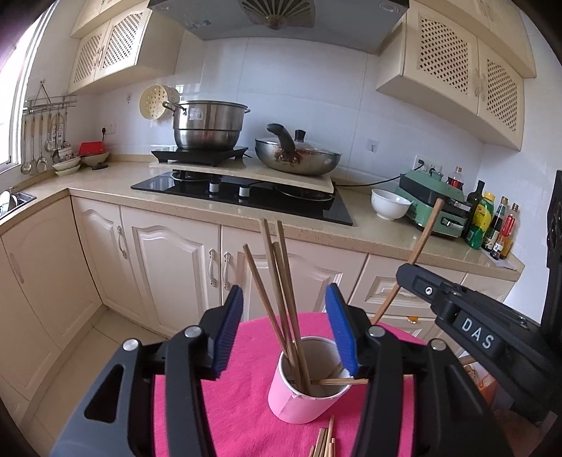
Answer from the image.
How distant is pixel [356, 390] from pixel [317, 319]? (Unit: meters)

Looks like 0.160m.

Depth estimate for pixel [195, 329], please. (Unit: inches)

I'd say 3.0in.

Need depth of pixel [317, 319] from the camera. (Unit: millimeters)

384mm from the camera.

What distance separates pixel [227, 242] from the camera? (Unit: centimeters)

Estimated at 59.8cm.

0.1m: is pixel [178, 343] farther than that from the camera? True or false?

false

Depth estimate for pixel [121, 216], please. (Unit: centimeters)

It's roughly 62.5cm from the lens.

